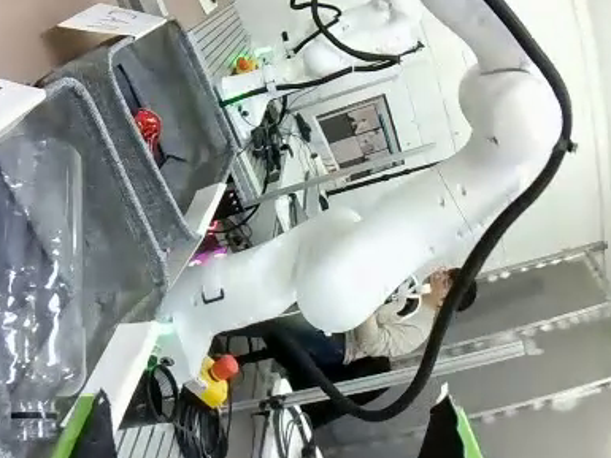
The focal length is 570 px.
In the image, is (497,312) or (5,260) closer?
(5,260)

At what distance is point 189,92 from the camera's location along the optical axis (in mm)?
786

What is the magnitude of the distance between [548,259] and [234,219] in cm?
255.4

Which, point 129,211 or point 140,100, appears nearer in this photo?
point 129,211

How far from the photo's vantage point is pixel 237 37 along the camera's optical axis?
7.623ft

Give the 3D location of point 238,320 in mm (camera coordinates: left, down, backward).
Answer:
(97, 134, -826)

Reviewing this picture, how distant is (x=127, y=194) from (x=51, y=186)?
2.76 inches

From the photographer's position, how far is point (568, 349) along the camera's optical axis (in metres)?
3.218

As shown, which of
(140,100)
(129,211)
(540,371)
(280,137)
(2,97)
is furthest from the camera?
(540,371)

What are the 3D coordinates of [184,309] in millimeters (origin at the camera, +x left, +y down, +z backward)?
(176, 118, -819)

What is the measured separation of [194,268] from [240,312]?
3.89 inches

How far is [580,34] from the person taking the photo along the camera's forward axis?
2896 millimetres

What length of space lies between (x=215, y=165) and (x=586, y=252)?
3.444 meters

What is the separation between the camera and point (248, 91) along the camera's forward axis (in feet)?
6.440

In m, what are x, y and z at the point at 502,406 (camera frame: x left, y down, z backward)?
(-1.156, 0.989, -3.067)

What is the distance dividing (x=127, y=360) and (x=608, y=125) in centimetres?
330.6

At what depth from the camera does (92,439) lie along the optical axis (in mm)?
116

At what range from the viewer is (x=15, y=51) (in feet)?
1.662

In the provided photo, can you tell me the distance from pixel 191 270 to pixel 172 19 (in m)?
0.365

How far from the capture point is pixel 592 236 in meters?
3.524

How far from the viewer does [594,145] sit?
3.194m

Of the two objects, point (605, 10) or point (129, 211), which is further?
point (605, 10)

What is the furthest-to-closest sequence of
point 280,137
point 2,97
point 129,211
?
1. point 280,137
2. point 129,211
3. point 2,97
